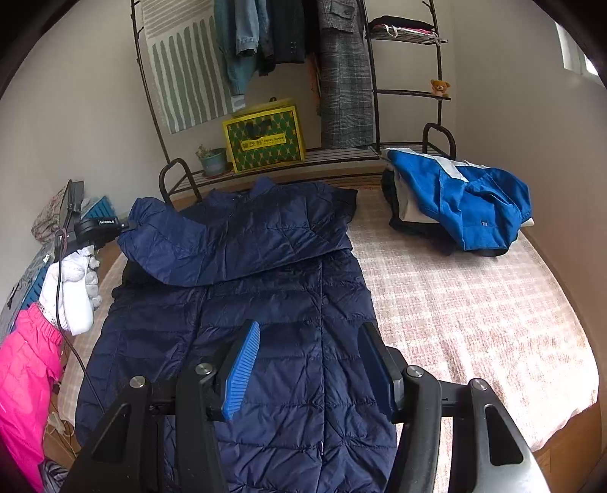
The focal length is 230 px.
The spot at pixel (385, 269) appears at a camera distance of 36.4 centimeters.
From the viewpoint of this photo, the jacket seen at (266, 341) is 27.6 centimeters away.
Depth-wise, of the spot at pixel (203, 270) and the spot at pixel (432, 346), the nearer is the spot at pixel (432, 346).
The distance from the camera to the spot at pixel (343, 306) is 30.2 centimeters.
The camera sees the spot at pixel (456, 103) at a depth of 101.4 centimeters.
Between the spot at pixel (309, 379) and the spot at pixel (406, 307), the one that lies farther from the camera is the spot at pixel (406, 307).
